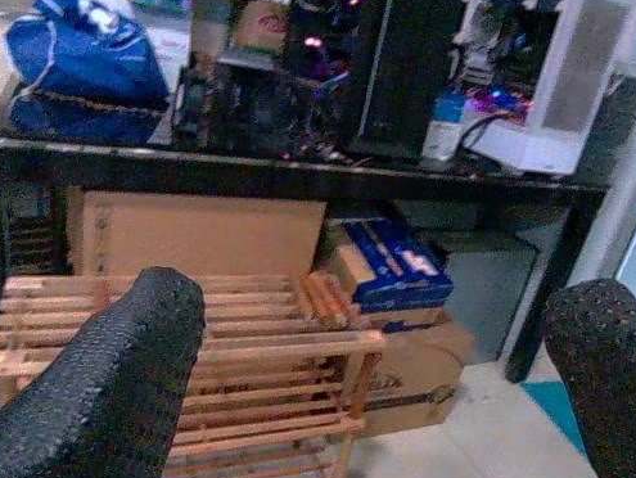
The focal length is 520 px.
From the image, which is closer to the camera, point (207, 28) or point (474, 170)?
point (474, 170)

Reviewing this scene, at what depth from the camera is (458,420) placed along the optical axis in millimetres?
1334

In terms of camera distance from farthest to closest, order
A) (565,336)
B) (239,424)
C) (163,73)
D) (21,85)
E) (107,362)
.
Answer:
1. (163,73)
2. (21,85)
3. (239,424)
4. (565,336)
5. (107,362)

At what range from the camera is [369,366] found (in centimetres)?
88.7

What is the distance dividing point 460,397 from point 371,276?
1.901 feet

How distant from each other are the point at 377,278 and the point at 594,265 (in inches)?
38.39

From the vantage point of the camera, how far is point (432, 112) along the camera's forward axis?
1.026m

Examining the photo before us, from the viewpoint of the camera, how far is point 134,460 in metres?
0.072

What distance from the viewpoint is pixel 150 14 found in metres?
1.250

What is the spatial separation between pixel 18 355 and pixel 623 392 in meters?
0.743

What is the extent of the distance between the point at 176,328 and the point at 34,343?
2.402 feet

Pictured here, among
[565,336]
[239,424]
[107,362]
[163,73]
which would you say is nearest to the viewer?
[107,362]

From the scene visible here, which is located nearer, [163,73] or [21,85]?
[21,85]

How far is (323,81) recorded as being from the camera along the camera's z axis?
112.3cm

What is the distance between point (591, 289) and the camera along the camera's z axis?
0.093 metres

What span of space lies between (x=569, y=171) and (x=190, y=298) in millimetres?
1317

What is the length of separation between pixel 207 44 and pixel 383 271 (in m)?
0.827

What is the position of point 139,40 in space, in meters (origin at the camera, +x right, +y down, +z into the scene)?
(-0.376, -0.418, 1.117)

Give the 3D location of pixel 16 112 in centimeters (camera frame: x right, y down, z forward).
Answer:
(-51.1, -21.4, 90.3)

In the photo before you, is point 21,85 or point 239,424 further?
point 21,85

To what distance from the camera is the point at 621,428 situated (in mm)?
74

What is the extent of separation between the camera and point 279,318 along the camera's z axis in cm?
88.8

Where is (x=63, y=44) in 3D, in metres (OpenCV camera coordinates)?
(-0.498, -0.381, 1.044)
